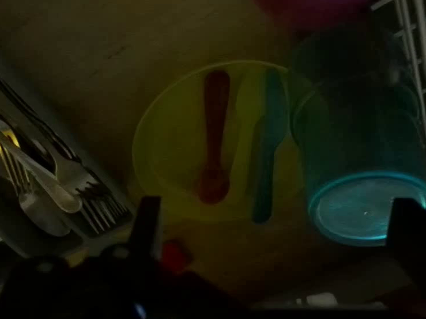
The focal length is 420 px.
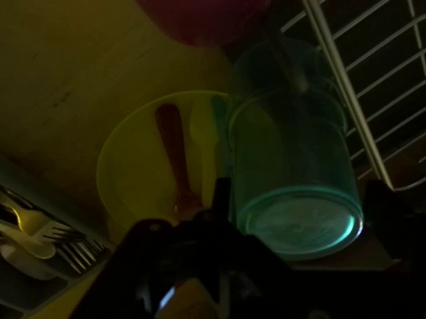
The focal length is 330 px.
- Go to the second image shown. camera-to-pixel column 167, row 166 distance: 13 inches
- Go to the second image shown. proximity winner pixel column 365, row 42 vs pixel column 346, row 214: pixel column 346, row 214
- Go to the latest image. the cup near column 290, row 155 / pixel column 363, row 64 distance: 6 inches
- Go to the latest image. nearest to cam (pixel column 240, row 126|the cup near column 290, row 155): the cup near column 290, row 155
